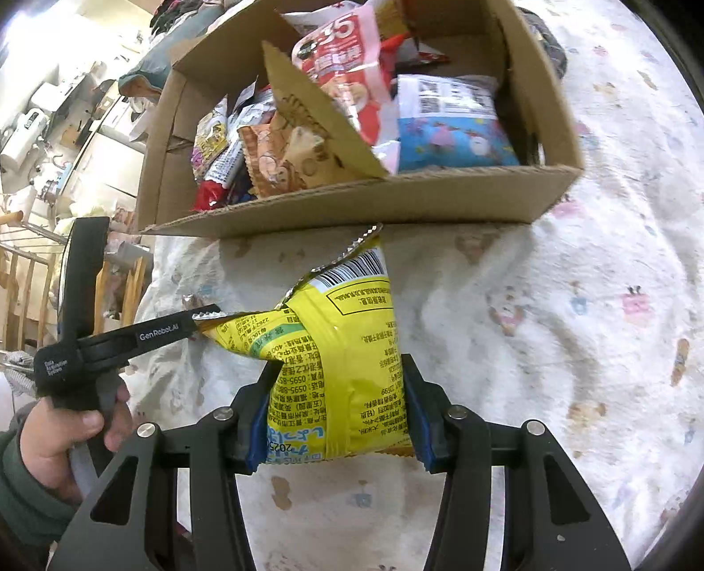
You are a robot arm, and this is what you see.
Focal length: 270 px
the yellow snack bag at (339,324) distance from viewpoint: 9 cm.
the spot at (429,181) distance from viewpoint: 8 cm.
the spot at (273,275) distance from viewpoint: 20 cm.
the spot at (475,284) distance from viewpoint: 14 cm.
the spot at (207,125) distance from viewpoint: 17 cm.
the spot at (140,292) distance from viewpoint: 116 cm.
